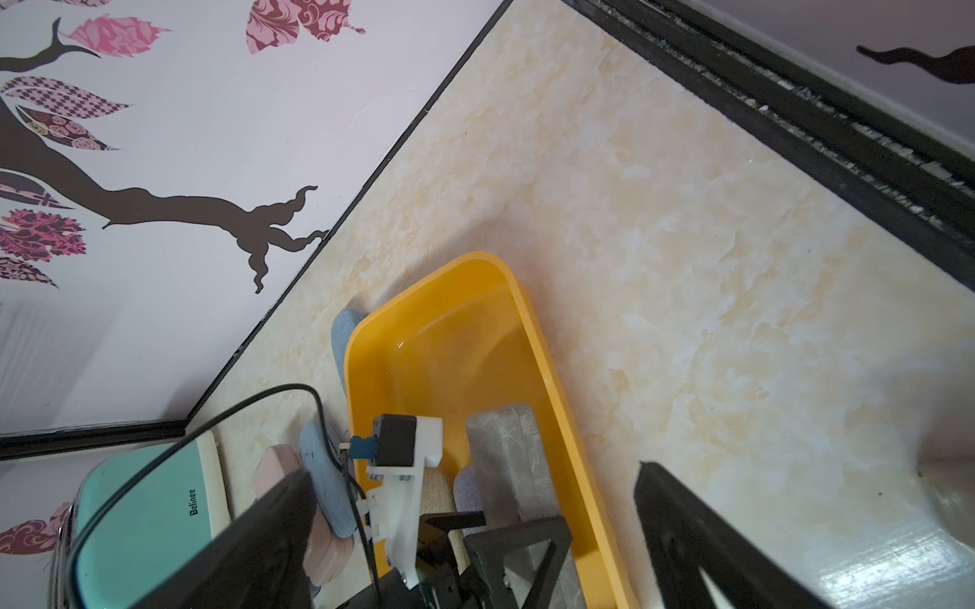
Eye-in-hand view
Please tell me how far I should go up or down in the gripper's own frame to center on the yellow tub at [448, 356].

down: 16.4 cm

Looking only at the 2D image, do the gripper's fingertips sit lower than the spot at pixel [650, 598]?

no

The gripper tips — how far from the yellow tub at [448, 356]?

about 33.1 cm

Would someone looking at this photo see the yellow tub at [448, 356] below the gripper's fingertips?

no

